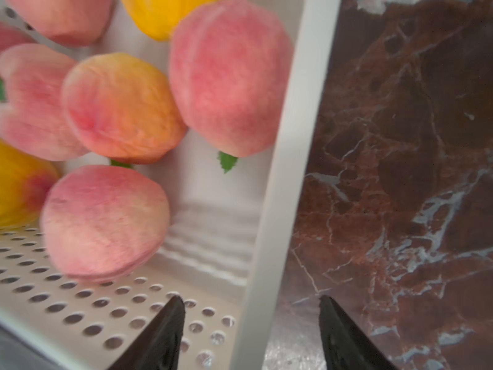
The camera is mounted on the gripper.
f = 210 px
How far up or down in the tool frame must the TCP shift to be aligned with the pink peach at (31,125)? 6.0 cm up
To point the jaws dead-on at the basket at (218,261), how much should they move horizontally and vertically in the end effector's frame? 2.5 cm left; 2.9 cm down
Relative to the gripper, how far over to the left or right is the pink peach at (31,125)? 14.7 cm left
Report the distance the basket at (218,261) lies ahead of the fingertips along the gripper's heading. 5.4 cm
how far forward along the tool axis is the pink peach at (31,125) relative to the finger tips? 7.7 cm
